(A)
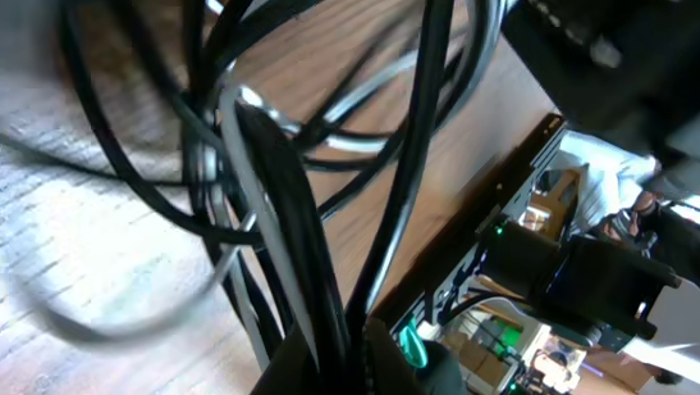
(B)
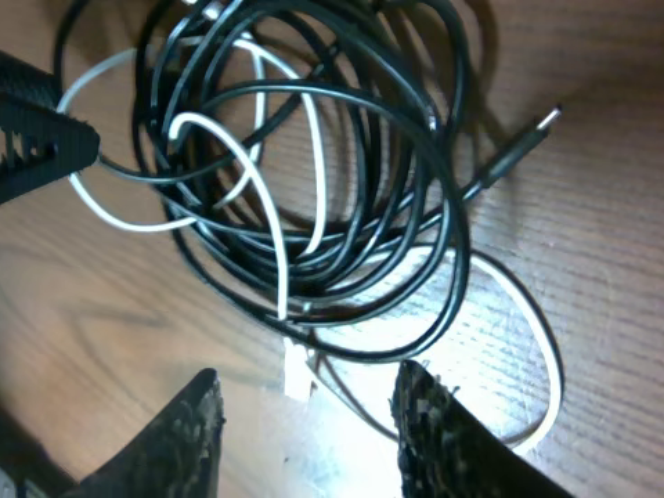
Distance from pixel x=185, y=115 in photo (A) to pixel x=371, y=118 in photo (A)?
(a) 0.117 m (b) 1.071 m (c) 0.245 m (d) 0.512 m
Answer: a
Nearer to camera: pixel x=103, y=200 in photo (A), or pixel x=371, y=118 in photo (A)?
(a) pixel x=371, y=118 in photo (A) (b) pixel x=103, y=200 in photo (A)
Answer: b
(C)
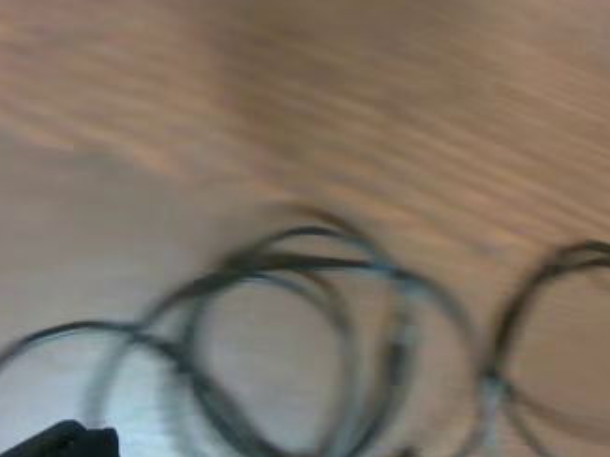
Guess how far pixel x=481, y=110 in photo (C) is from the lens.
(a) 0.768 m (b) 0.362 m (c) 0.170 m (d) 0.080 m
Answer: b
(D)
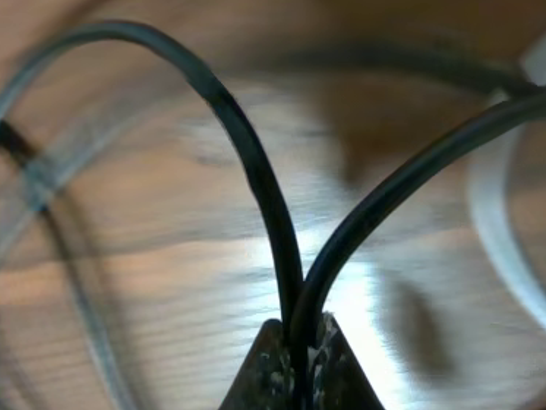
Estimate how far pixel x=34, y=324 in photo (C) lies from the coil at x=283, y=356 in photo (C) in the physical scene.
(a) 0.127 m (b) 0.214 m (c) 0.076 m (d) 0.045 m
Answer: a
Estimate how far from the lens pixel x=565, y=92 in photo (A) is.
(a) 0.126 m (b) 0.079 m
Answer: a
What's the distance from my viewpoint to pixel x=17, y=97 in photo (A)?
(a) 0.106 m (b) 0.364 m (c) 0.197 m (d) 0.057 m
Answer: a
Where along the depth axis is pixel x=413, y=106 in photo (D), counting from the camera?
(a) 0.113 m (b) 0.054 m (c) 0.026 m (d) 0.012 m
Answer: a
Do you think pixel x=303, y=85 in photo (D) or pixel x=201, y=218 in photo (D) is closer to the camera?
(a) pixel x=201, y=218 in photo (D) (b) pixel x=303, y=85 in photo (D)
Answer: b
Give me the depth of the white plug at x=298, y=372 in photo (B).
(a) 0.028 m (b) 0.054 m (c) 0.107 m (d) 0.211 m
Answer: d
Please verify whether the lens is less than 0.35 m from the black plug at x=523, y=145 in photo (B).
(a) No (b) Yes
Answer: b
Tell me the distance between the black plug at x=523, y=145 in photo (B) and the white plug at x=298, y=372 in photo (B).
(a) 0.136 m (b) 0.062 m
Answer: a
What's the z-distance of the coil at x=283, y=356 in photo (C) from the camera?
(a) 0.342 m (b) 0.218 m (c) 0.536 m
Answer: a
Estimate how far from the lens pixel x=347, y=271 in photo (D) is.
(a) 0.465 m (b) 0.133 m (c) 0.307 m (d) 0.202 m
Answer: b
